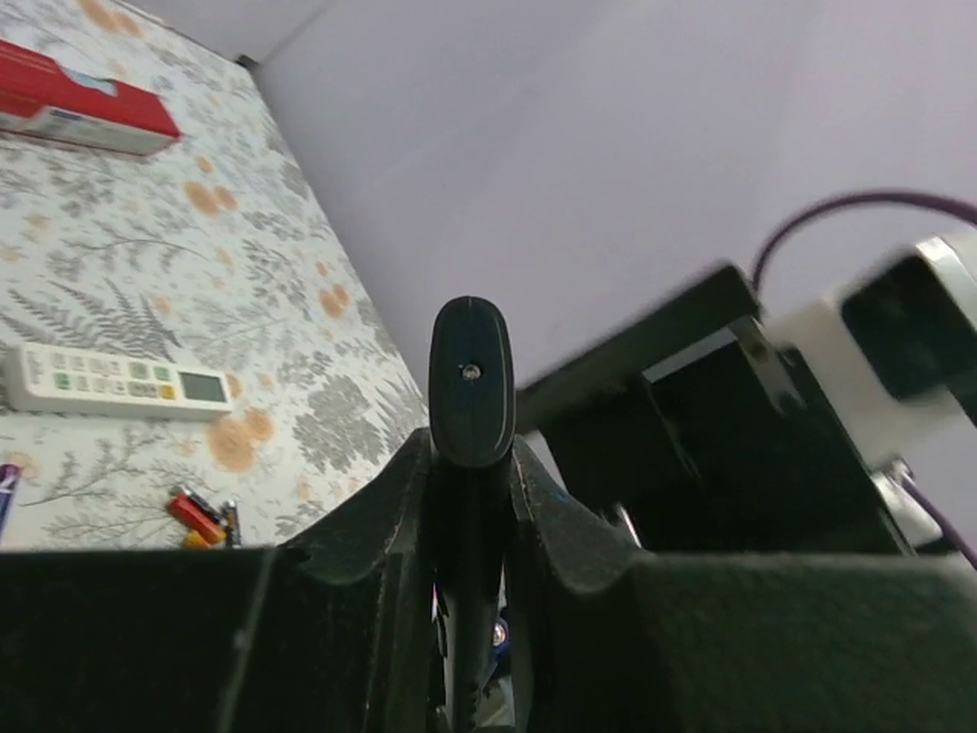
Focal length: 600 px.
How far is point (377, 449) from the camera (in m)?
0.647
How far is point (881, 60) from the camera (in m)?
0.653
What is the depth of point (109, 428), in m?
0.374
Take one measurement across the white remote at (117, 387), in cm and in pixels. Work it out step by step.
Actual size ~ 3.8 cm
Endpoints: (116, 416), (120, 357)
Size in pixels = sqrt((120 - 116)**2 + (416 - 357)**2) = 59 px
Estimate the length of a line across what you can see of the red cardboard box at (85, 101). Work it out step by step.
Actual size ~ 5.0 cm
Endpoints: (71, 142), (93, 79)
Size in pixels = sqrt((93 - 71)**2 + (142 - 79)**2) = 67 px
